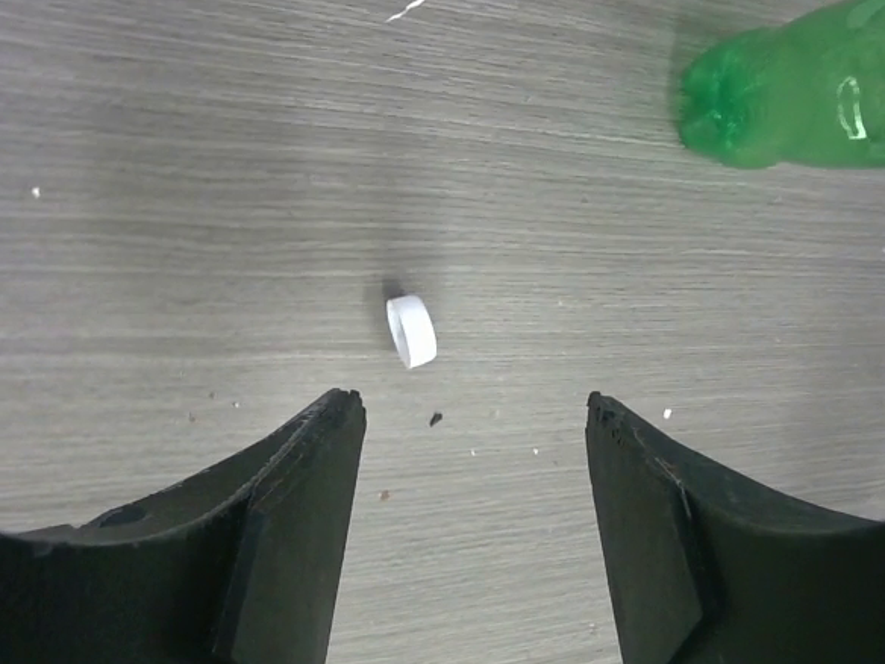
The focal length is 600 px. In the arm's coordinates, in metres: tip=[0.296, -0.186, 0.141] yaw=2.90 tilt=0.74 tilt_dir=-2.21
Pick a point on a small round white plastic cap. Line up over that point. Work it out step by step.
Small round white plastic cap: at (412, 331)
Spot straight below the gripper: (382, 321)
Offset right in the image ≈ 0.010 m
Offset up in the image ≈ -0.002 m
Image right, in the arm's axes = (cos(yaw), sin(yaw)) = (cos(2.90), sin(2.90)) = (-0.971, 0.239)
Image up, in the arm's axes = (-sin(yaw), cos(yaw)) = (-0.239, -0.971)
Move = offset right × image right + offset up × image up = 0.010 × (-0.971, 0.239) + (-0.002) × (-0.239, -0.971) = (-0.009, 0.004) m
Goal = tip + move = (0.296, -0.186) + (-0.009, 0.004) = (0.287, -0.182) m
Length of the move = √((-0.009)² + 0.004²) = 0.010 m
Lined up to begin with (within 0.02 m)? 0.010 < 0.02, so yes
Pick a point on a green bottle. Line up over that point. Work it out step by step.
Green bottle: at (859, 84)
Spot straight below the gripper: (382, 321)
Offset right in the image ≈ 0.145 m
Offset up in the image ≈ 0.090 m
Image right, in the arm's axes = (cos(yaw), sin(yaw)) = (cos(2.90), sin(2.90)) = (-0.971, 0.239)
Image up, in the arm's axes = (-sin(yaw), cos(yaw)) = (-0.239, -0.971)
Move = offset right × image right + offset up × image up = 0.145 × (-0.971, 0.239) + 0.090 × (-0.239, -0.971) = (-0.162, -0.053) m
Goal = tip + move = (0.296, -0.186) + (-0.162, -0.053) = (0.134, -0.239) m
Length of the move = √((-0.162)² + (-0.053)²) = 0.170 m
Lined up to begin with (within 0.02 m)? 0.170 ≥ 0.02, so no
